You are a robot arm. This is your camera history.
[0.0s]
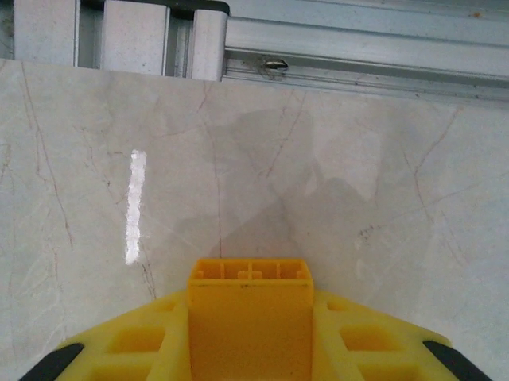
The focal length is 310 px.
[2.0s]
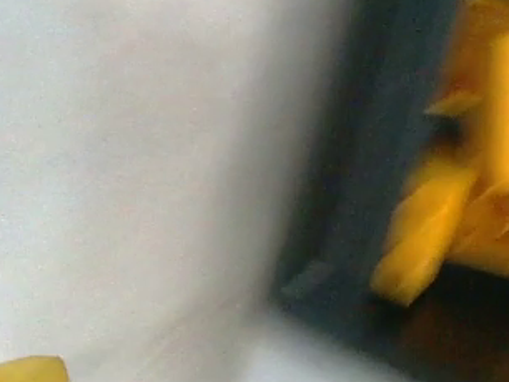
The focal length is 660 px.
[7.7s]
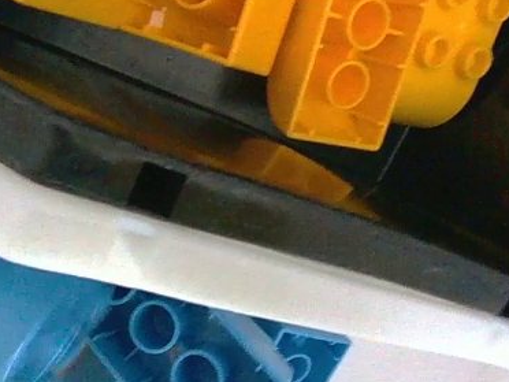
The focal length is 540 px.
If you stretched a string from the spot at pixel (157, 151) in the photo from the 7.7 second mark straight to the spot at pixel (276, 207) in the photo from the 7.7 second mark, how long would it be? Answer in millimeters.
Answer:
22
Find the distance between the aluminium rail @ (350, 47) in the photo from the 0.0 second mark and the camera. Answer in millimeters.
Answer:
94
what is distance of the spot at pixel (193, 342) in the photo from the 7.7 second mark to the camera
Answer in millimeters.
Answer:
125
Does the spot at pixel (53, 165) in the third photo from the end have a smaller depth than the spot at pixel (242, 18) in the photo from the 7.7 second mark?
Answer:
Yes
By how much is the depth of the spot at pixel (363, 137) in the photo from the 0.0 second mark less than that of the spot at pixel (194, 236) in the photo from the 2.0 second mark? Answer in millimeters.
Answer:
100
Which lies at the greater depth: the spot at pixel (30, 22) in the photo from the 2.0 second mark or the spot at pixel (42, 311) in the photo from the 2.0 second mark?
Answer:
spot at pixel (42, 311) in the photo from the 2.0 second mark
